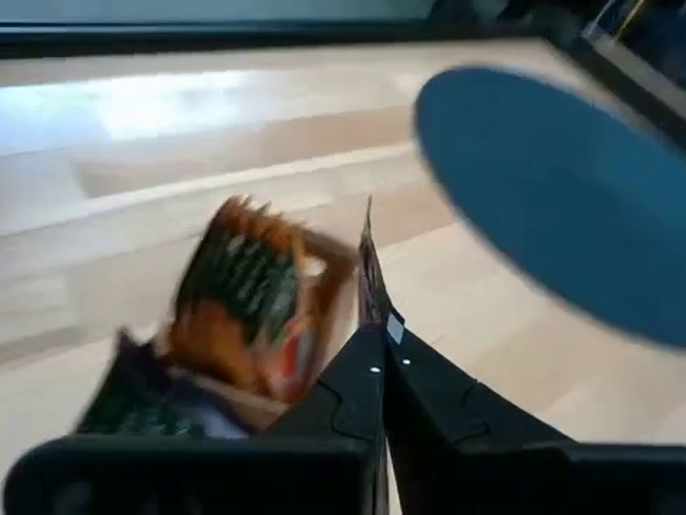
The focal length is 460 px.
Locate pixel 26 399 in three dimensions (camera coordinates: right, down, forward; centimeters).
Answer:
(-14.1, 6.3, 19.7)

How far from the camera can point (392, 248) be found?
32.8 cm

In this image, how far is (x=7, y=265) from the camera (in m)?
0.231

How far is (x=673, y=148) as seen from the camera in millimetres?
594

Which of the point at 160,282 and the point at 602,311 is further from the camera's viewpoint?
the point at 602,311

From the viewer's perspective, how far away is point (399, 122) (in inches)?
17.03

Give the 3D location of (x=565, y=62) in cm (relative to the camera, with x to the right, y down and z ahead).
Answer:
(31.4, -27.6, 66.9)

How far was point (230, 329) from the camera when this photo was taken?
17.8 cm

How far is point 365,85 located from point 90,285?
1.056 ft

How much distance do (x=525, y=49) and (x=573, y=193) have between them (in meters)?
0.306

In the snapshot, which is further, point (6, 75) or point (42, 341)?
point (6, 75)

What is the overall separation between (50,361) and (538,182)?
413 mm

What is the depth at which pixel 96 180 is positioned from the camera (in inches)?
11.11

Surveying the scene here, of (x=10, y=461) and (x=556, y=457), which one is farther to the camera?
(x=10, y=461)

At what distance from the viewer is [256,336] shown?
18.5 centimetres

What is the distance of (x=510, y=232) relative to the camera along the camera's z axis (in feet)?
1.245

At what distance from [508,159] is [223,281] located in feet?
1.148

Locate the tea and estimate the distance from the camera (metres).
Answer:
(243, 288), 0.187 metres
